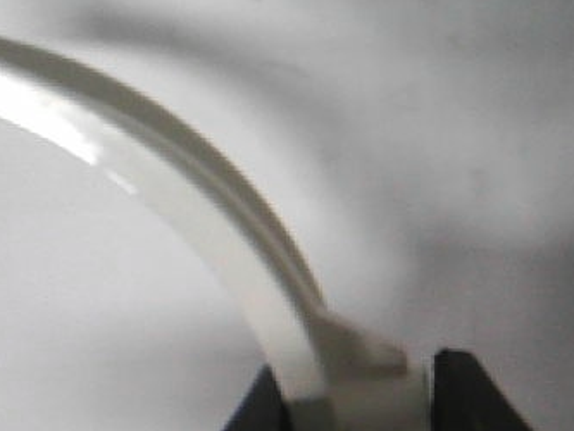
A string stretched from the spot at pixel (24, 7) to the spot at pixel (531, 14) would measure 0.09m.
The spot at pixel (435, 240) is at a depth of 0.15m.
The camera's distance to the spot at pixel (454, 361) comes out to 0.11m.
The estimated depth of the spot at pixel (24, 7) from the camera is 0.15m.
